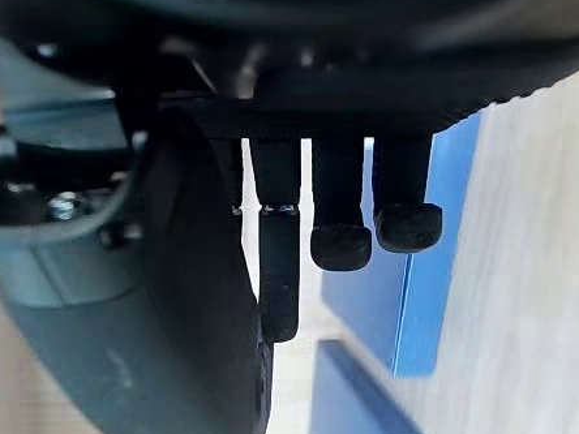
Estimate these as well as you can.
> Roughly how far is pixel <194, 409> from pixel <176, 269> in the actual scene?
Options: 277 mm | 127 mm | 58 mm | 27 mm
27 mm
> distance pixel <185, 94> and pixel <406, 291>
Options: 741 mm | 251 mm | 432 mm | 1271 mm
251 mm
> Please estimate how far pixel <239, 293> lies from pixel <218, 239>. (in mm)
12 mm
> Pixel <185, 94> — depth?
Options: 65 mm | 37 mm
65 mm
> Which object, pixel <466, 319> or pixel <194, 409>, has more distance to the camera?
Options: pixel <466, 319> | pixel <194, 409>
pixel <466, 319>
> Camera distance of pixel <406, 291>?
Options: 97 mm | 198 mm | 283 mm | 139 mm
283 mm
> What's the depth of pixel <239, 293> in this frame?
Options: 105 mm | 72 mm | 223 mm | 153 mm
72 mm
